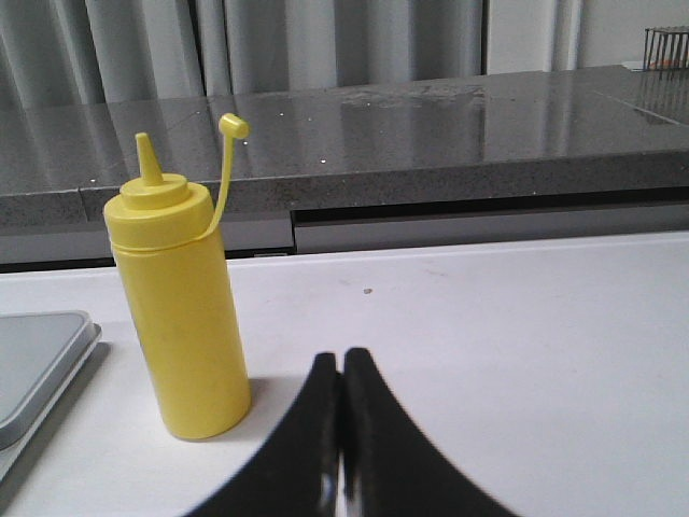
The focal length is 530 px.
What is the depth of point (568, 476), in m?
0.313
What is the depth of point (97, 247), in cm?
62.9
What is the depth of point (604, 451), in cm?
32.7
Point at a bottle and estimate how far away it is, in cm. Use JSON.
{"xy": [178, 312], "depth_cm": 31.6}
